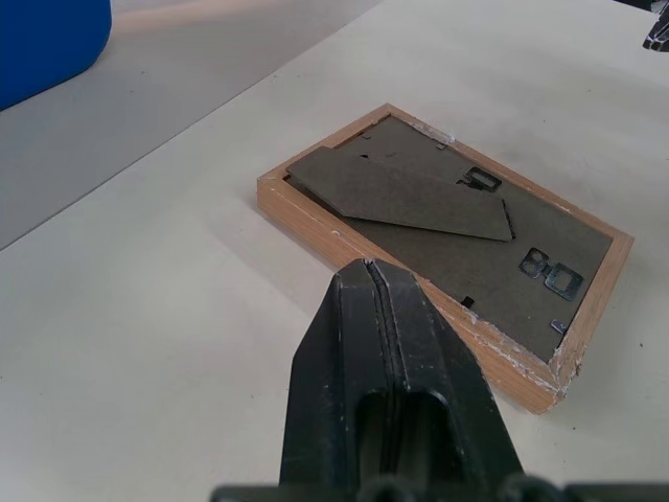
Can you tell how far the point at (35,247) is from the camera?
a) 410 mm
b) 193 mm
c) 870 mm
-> b) 193 mm
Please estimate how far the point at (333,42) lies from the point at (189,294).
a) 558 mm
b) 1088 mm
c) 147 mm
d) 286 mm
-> d) 286 mm
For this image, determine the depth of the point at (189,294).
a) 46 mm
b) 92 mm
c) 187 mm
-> c) 187 mm
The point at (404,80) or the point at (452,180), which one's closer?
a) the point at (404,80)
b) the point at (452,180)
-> b) the point at (452,180)
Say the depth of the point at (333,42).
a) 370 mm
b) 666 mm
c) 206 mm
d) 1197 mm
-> a) 370 mm
